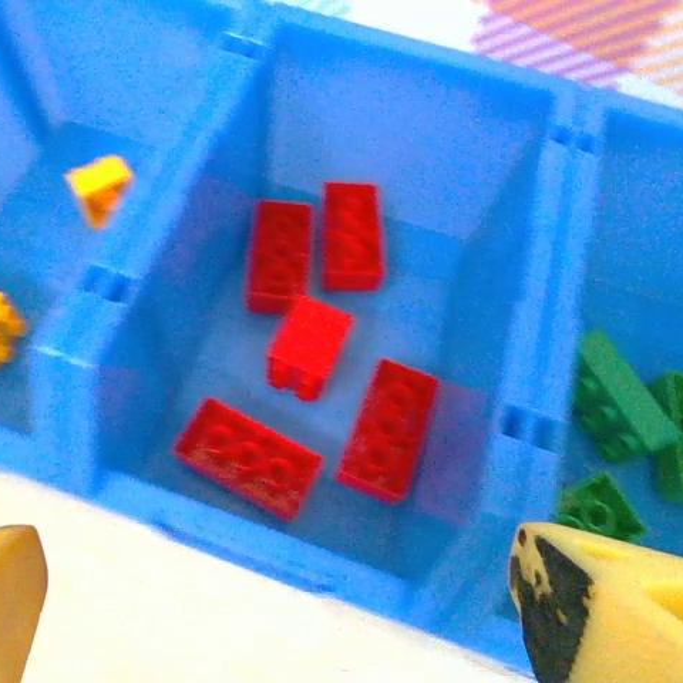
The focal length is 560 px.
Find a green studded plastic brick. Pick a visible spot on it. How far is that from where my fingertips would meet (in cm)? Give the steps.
Where the fingertips would meet: pixel (278, 554), depth ≈ 9.3 cm
Green studded plastic brick: pixel (615, 406), depth ≈ 27.2 cm
Forward = object depth - fingertip depth = 27.2 - 9.3 = 17.9 cm
Right of the fingertips ≈ 16.8 cm
Down from the fingertips ≈ -0.4 cm
Distance = sqrt(forward^2 + right^2 + down^2) = sqrt(17.9^2 + 16.8^2 + (-0.4)^2) = 24.6 cm
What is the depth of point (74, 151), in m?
0.36
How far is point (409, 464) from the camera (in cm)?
26.6
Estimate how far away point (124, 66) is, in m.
0.33
